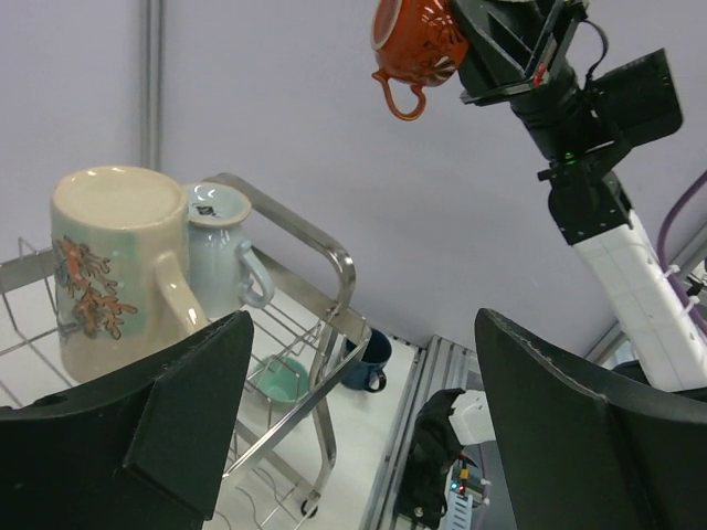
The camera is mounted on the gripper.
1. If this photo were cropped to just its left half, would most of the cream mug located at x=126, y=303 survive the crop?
yes
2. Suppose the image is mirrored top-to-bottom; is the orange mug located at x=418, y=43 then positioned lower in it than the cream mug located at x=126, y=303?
yes
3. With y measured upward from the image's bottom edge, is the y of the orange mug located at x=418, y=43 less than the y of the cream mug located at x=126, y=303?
no
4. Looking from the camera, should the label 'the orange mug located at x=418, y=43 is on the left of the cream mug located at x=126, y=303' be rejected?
yes
